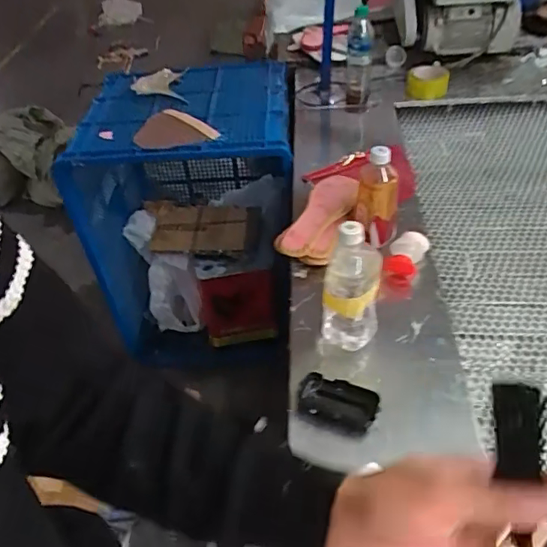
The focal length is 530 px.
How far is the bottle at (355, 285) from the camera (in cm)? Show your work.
Endpoints: (358, 222), (346, 351)
Actual size ≈ 18.6 cm
Size in the image = √((358 − 346)² + (351 − 222)²) = 130 px
Depth = focal length × actual size / size in the image = 530 × 18.6 / 130 = 75.8 cm
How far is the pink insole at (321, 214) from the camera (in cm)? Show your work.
Endpoints: (340, 175), (298, 260)
Actual size ≈ 17.5 cm
Size in the image = √((340 − 298)² + (260 − 175)²) = 95 px
Depth = focal length × actual size / size in the image = 530 × 17.5 / 95 = 97.6 cm
